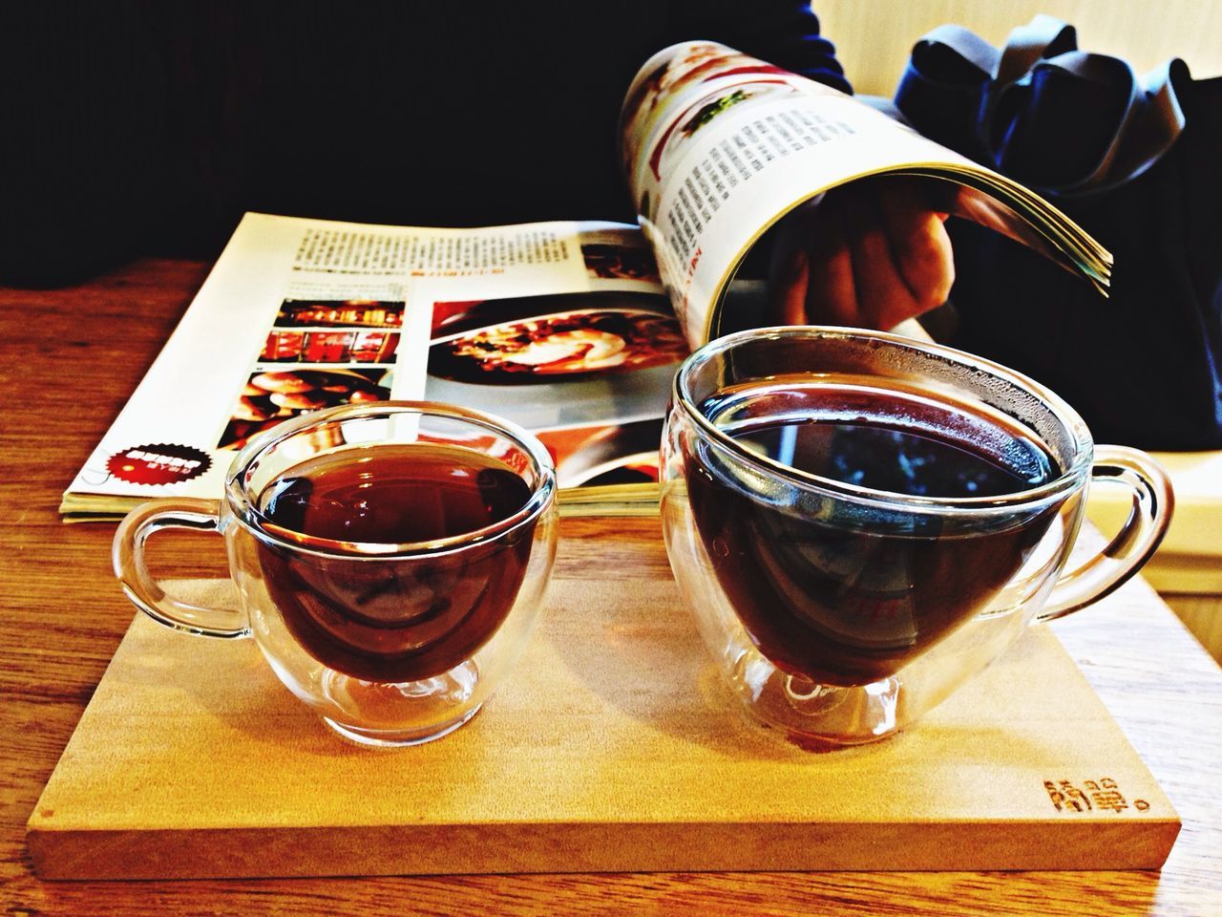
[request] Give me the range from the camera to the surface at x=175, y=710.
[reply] 35.6 centimetres
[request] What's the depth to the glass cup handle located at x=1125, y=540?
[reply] 36.9 centimetres
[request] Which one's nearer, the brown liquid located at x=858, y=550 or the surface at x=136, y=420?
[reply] the brown liquid located at x=858, y=550
